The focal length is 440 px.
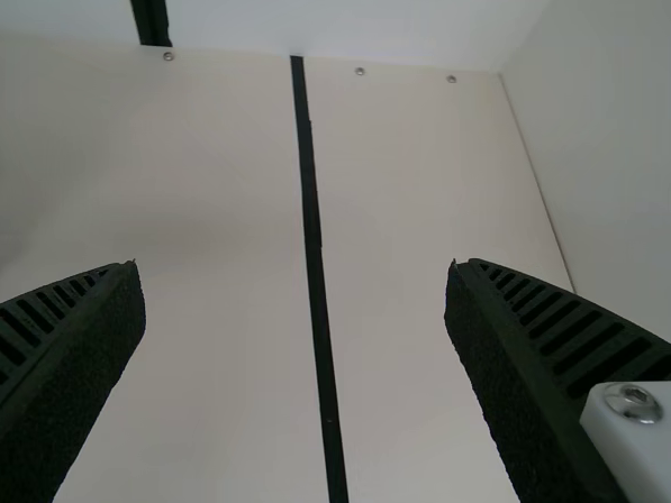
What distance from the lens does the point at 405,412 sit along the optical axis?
0.429 metres

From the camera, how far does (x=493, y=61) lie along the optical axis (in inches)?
25.64

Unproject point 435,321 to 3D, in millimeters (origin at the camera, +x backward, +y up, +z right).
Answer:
(-477, -75, 107)

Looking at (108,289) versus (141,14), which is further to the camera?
(141,14)

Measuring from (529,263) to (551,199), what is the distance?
0.101 meters

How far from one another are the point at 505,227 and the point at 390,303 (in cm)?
19.0

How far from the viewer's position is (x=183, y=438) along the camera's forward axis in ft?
1.249

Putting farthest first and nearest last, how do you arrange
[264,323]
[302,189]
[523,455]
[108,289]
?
[302,189]
[264,323]
[108,289]
[523,455]

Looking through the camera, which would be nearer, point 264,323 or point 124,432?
point 124,432

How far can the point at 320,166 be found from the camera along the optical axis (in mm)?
532

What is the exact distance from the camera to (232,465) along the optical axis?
380 mm

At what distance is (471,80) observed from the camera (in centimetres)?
65.4

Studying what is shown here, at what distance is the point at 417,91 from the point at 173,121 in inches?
13.12

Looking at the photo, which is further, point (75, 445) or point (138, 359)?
point (138, 359)

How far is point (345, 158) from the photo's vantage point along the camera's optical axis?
545 millimetres

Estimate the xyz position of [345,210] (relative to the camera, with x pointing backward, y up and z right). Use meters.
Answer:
(-0.513, 0.048, 0.011)

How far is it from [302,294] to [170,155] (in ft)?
0.727

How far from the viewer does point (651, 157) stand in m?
0.438

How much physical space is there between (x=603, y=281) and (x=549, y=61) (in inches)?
11.51

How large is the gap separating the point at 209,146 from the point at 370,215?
0.205 meters

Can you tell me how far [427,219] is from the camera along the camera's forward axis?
20.90 inches

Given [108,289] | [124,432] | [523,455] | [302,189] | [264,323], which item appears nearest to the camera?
[523,455]

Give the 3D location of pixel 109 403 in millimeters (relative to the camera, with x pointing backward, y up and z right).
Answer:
(-380, -133, -197)
